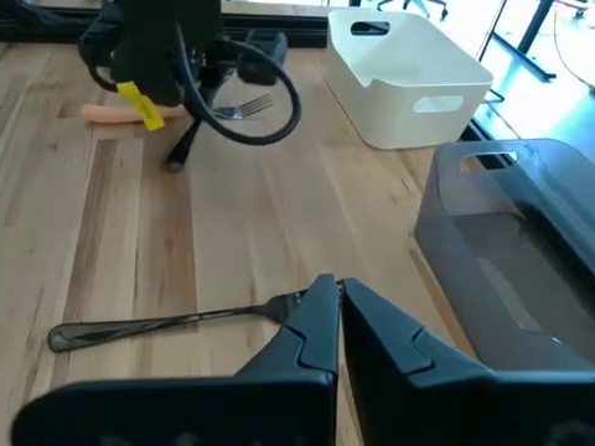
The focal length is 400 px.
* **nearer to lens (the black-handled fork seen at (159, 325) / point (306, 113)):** the black-handled fork seen at (159, 325)
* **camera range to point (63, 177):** 366 millimetres
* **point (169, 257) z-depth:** 318 millimetres
